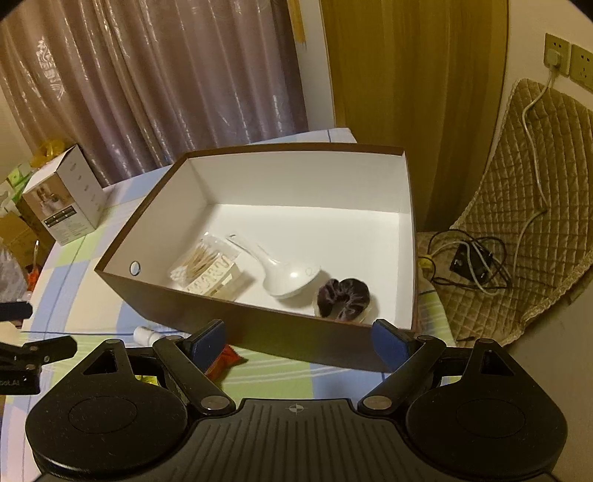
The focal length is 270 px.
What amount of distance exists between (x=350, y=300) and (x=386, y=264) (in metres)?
0.092

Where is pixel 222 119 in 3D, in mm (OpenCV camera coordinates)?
(-405, -762, 1367)

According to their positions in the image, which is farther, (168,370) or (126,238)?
(126,238)

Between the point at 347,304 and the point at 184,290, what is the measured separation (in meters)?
0.225

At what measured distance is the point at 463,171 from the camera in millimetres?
727

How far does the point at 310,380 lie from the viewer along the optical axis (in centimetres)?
27.4

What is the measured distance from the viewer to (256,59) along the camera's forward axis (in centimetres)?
110.5

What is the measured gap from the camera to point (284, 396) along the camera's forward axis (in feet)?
0.875

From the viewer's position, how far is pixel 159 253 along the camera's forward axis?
37.4cm

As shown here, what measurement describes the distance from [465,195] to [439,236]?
0.695ft

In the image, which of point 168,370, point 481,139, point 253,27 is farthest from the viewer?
point 253,27

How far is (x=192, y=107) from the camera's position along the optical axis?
1273mm

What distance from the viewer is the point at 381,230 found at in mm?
384

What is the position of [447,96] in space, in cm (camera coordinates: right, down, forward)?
(38.6, -41.0, 54.1)

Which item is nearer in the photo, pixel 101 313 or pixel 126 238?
pixel 126 238

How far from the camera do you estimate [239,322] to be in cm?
23.7

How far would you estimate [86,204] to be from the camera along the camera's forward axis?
0.500m

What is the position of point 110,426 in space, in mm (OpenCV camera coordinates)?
(-40, 36, 41)

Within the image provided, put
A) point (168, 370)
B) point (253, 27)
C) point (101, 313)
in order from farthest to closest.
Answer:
1. point (253, 27)
2. point (101, 313)
3. point (168, 370)

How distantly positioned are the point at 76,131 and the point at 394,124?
5.610 ft

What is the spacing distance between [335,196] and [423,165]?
0.463 metres

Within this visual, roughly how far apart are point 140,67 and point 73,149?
0.950m
